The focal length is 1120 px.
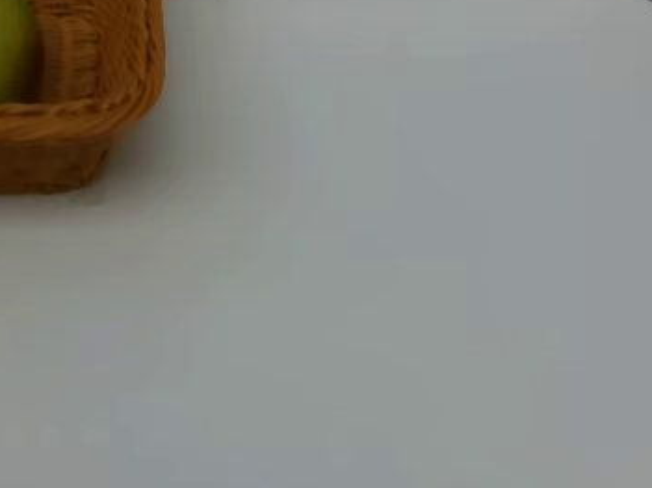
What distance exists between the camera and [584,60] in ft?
2.20

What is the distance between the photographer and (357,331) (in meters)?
0.50

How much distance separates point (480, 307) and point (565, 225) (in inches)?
2.97

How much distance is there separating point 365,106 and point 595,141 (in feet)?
0.40

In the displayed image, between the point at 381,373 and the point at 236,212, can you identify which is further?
the point at 236,212

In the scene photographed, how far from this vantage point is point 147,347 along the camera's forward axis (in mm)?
482

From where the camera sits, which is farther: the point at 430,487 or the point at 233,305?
the point at 233,305

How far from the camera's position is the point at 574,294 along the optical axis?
0.53 meters

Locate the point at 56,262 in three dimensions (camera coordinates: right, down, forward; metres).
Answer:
(-0.125, 0.008, 0.514)

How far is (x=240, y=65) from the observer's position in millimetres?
639

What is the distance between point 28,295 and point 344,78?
233 millimetres

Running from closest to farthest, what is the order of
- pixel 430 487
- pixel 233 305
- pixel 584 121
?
1. pixel 430 487
2. pixel 233 305
3. pixel 584 121

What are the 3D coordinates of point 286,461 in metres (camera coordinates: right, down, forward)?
(-0.015, 0.087, 0.446)

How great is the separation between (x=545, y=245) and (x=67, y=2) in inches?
12.12

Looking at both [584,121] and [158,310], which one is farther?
[584,121]

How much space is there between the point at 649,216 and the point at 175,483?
0.926ft

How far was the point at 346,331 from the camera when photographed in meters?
0.50

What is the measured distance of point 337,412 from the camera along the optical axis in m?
0.47

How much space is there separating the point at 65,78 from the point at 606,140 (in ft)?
0.96

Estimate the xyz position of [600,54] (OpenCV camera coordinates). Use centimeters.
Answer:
(15.7, -10.9, 67.5)

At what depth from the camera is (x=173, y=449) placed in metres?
0.45

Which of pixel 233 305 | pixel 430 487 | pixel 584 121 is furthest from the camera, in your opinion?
pixel 584 121

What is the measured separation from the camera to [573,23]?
0.70 m
